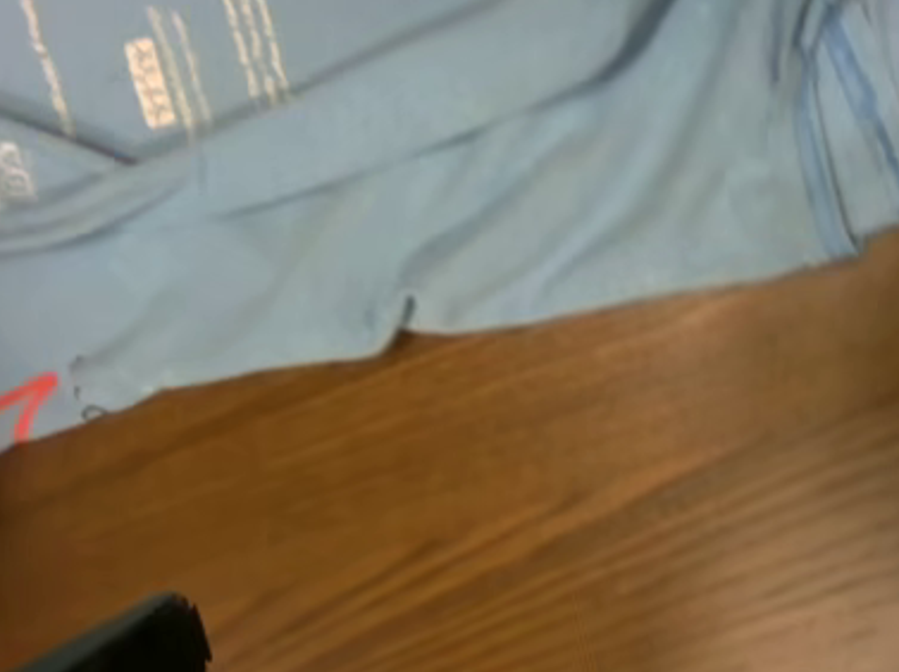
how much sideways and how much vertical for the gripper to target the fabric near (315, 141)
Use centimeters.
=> Move the gripper 11.1 cm to the left and 1.6 cm up.
